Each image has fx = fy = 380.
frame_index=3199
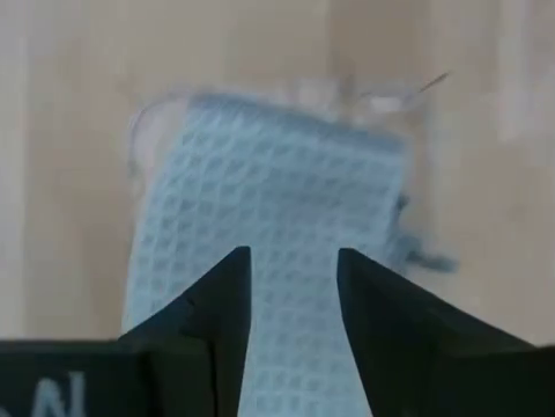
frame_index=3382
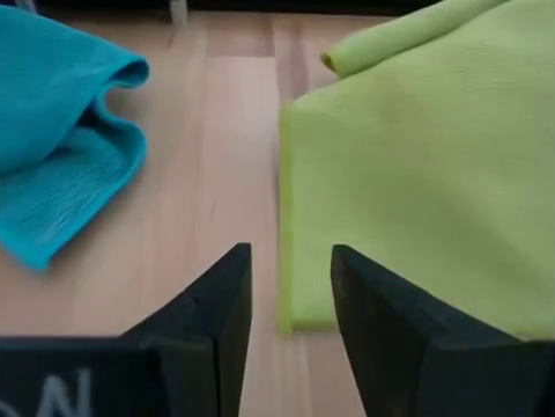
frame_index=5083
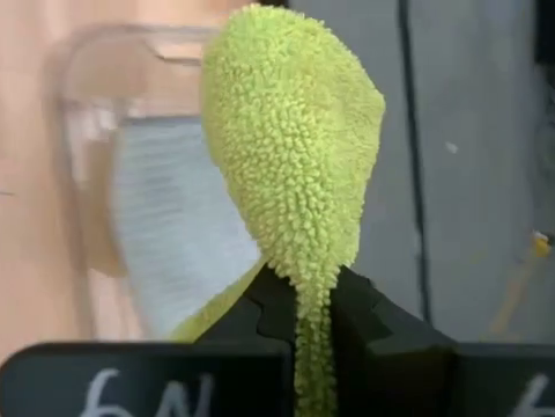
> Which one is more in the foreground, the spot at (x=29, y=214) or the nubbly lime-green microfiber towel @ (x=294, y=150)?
The nubbly lime-green microfiber towel @ (x=294, y=150)
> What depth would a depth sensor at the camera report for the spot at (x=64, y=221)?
~9.3 in
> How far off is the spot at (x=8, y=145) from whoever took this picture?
~8.6 in
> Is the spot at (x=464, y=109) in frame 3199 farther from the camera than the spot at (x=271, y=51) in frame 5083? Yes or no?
Yes
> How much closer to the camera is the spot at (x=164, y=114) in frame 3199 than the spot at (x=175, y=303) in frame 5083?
4.0 in
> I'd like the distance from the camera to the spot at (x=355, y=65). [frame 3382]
~7.5 in
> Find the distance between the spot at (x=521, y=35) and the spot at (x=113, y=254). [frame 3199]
~8.5 in
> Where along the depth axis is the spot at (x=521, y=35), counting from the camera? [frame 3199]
~7.2 in
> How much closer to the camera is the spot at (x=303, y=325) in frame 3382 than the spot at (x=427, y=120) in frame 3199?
1.1 in
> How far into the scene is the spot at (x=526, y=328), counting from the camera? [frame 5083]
~96.2 in
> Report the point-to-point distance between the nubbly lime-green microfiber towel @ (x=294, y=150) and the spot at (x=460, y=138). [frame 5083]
~83.1 in
